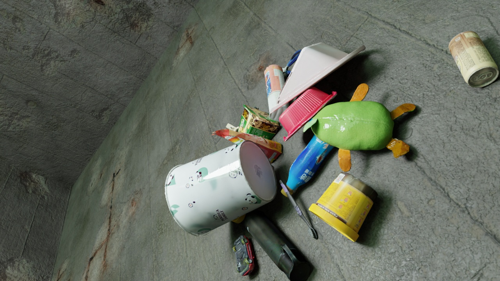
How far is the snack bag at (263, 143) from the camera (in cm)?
110.9
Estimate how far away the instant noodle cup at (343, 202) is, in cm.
78.7
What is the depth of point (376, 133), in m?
0.81
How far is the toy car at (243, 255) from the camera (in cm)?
101.7
